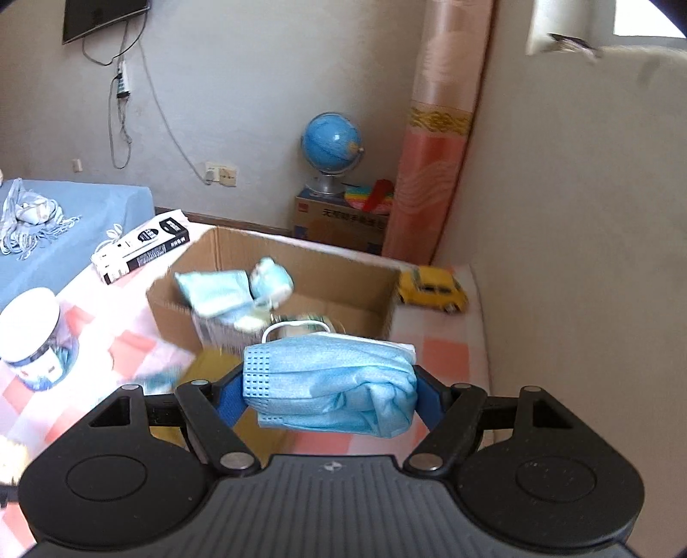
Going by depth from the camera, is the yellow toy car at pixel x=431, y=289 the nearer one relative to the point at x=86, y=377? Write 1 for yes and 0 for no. 0
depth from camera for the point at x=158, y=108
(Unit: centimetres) Approximately 112.6 cm.
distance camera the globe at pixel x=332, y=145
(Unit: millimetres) Around 942 mm.
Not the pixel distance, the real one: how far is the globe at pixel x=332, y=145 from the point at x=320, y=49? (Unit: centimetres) Best guess: 41.0 cm.
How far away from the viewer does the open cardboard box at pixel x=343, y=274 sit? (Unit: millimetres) I'd estimate 358 mm.
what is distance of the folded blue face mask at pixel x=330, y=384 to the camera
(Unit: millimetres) Looks like 111 mm.
